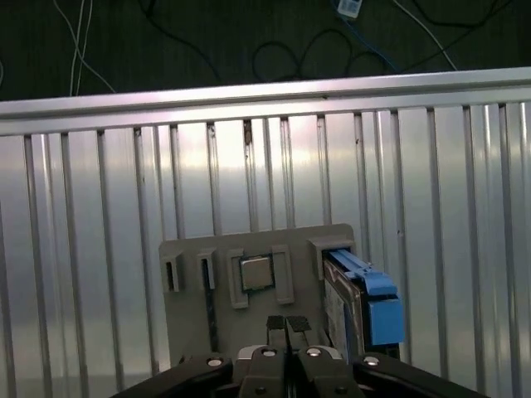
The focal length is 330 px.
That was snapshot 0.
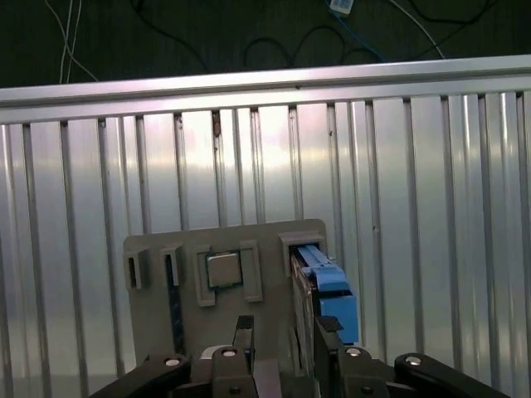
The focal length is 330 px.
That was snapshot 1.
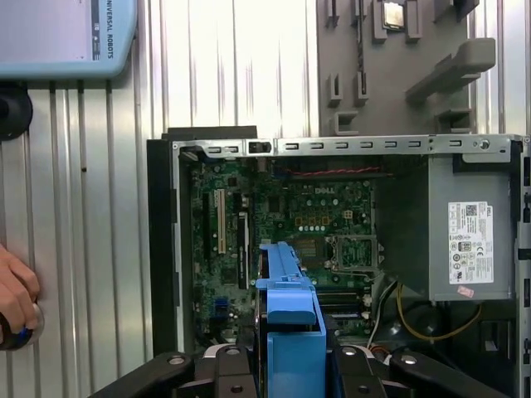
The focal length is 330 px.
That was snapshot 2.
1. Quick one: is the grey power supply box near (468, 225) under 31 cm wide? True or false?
true
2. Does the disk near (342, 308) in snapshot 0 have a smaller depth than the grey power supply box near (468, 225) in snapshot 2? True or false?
true
